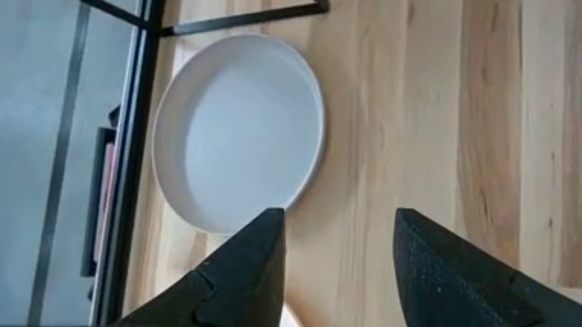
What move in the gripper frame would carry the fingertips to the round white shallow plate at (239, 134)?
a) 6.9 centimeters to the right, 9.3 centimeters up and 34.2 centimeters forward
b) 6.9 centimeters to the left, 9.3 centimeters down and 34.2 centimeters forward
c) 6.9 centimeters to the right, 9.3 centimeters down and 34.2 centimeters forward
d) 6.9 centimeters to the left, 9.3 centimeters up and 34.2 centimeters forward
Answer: b
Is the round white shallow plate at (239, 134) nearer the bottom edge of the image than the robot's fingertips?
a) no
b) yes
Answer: a
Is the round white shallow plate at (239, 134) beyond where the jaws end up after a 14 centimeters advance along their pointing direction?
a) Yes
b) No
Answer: a
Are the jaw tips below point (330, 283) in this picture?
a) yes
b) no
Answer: b
